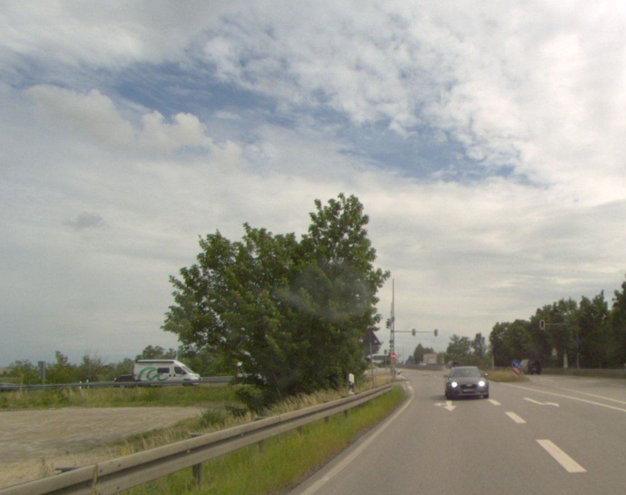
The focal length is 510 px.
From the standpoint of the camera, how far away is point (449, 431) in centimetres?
1156

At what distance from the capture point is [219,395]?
4516 centimetres

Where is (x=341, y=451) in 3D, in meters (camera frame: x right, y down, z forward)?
(0.45, 3.71, 9.16)

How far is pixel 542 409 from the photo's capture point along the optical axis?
1493 centimetres

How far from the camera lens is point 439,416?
49.8 ft

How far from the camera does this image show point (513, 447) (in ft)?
27.8

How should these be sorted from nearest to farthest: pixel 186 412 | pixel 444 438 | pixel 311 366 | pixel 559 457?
pixel 559 457
pixel 444 438
pixel 311 366
pixel 186 412

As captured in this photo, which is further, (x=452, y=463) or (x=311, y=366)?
(x=311, y=366)

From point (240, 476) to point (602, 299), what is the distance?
51.5 metres

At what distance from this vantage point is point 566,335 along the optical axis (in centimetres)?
5614

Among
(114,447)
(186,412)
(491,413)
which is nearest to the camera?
(491,413)

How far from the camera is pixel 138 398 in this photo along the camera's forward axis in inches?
1798

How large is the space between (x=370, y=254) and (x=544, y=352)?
54259 mm

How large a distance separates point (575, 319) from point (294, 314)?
46356 mm

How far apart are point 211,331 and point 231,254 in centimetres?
348

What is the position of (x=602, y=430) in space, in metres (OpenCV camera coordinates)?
(6.43, 3.95, 9.82)

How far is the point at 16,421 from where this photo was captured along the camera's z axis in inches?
1322

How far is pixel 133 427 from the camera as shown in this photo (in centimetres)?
2846

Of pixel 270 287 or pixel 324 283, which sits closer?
pixel 270 287

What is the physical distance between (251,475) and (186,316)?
15.5 metres

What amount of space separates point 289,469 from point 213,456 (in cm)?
123

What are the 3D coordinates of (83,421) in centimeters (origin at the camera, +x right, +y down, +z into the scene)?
(-1258, 1002, 3224)

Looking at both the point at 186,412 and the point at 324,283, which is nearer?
the point at 324,283
